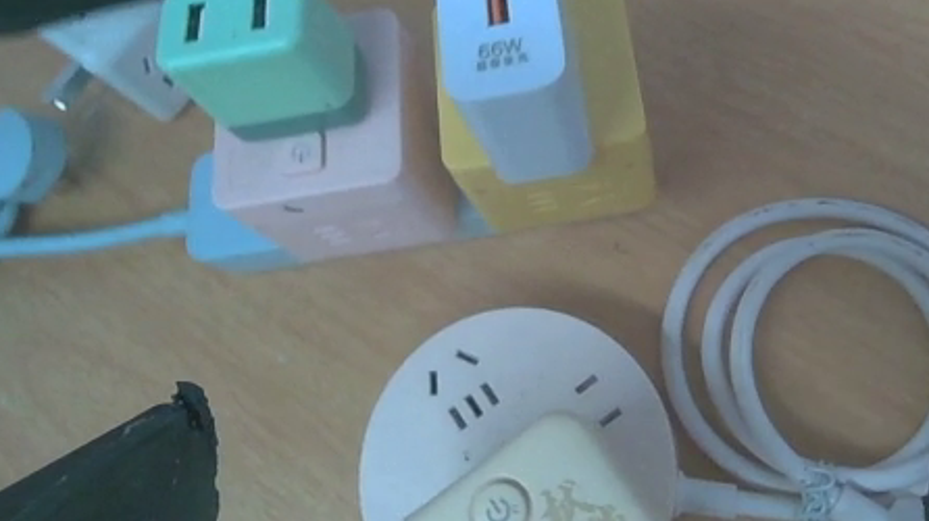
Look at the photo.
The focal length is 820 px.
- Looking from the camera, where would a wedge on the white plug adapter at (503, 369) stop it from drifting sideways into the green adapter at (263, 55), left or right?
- left
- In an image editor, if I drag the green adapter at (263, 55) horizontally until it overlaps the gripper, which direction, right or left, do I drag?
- right
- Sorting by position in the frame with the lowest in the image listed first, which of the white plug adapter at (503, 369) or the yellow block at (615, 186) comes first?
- the white plug adapter
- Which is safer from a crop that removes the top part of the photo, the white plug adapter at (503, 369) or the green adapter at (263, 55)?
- the white plug adapter
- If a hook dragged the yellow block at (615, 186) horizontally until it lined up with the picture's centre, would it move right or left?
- left
